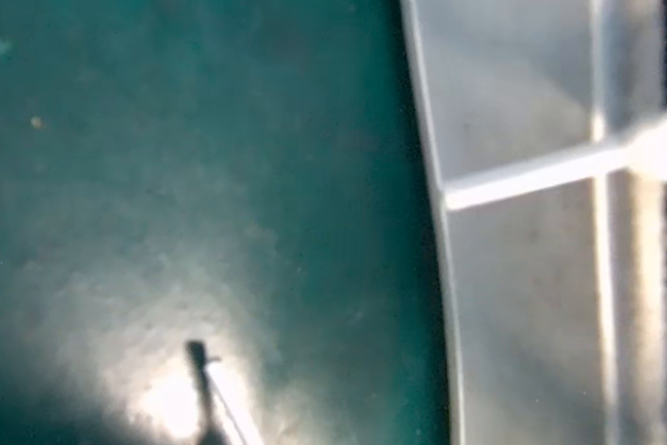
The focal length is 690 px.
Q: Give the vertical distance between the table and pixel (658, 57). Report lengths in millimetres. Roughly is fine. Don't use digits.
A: Thirty-four millimetres.
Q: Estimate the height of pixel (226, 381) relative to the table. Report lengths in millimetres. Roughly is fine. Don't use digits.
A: Zero millimetres.
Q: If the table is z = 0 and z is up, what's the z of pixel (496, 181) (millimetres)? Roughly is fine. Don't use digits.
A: Seventeen millimetres.
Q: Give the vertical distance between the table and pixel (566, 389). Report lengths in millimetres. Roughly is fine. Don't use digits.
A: Twenty-five millimetres.
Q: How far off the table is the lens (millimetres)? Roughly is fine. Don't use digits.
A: Seventy-two millimetres.
